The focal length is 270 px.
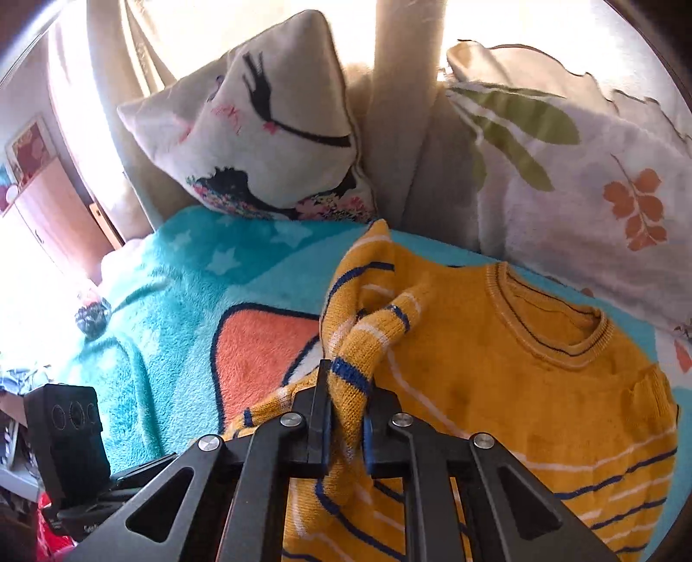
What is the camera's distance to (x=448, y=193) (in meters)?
0.284

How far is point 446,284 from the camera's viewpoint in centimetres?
22.0

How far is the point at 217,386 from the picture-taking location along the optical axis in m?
0.226

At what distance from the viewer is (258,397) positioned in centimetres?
21.3

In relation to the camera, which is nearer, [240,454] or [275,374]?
[240,454]

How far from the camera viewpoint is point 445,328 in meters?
0.188

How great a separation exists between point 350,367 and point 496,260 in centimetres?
24.8

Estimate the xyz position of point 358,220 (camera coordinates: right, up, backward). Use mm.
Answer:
(22, 102, -344)

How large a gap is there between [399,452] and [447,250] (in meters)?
0.257

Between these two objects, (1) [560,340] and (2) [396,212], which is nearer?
(1) [560,340]

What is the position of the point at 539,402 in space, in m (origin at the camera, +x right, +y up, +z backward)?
(0.149, -0.079, -0.147)

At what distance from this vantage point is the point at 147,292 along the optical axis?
340mm

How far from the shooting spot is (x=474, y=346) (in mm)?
185

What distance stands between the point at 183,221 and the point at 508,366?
0.576 metres

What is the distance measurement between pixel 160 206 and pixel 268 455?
2.027 ft

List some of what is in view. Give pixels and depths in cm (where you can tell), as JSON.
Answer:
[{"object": "small yellow knitted sweater", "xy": [541, 389], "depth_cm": 15.5}, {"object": "leaf-print pillow", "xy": [583, 151]}]

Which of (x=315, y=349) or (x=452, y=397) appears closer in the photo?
(x=452, y=397)

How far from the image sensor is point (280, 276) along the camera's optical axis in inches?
11.85
